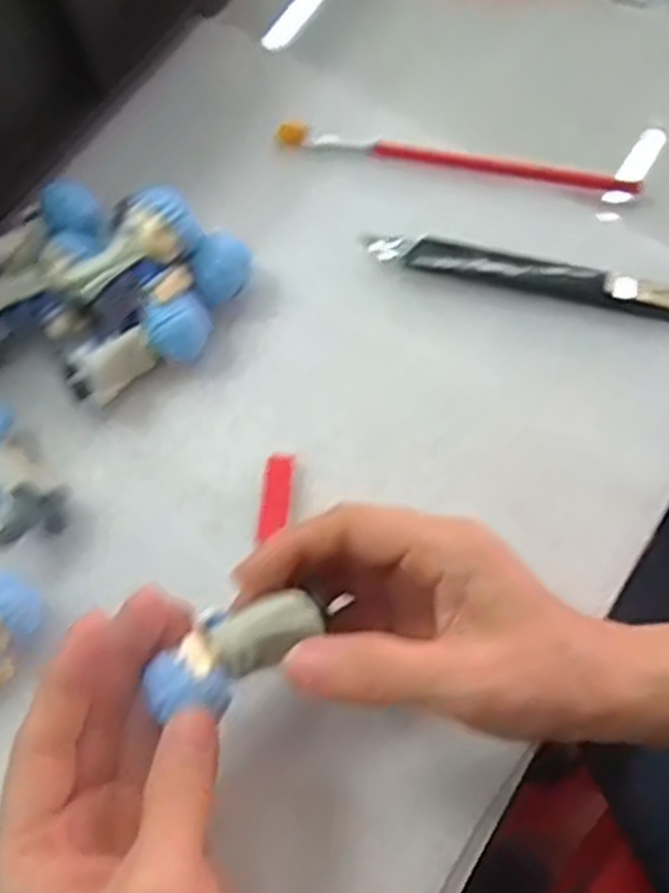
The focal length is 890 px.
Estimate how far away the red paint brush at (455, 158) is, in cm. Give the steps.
Opposite edges: (277, 132), (642, 187)
Actual size across the line of sight: about 16.9 cm
Size in the image = sqrt((642 - 277)^2 + (187 - 132)^2) = 369 px
Distance = focal length * actual size / size in the image = 890 * 16.9 / 369 = 40.8 cm
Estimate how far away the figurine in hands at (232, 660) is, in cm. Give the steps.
Opposite edges: (151, 715), (306, 591)
Actual size across the line of sight: about 6.3 cm
Size in the image = sqrt((306 - 151)^2 + (715 - 591)^2) = 198 px
Distance = focal length * actual size / size in the image = 890 * 6.3 / 198 = 28.3 cm
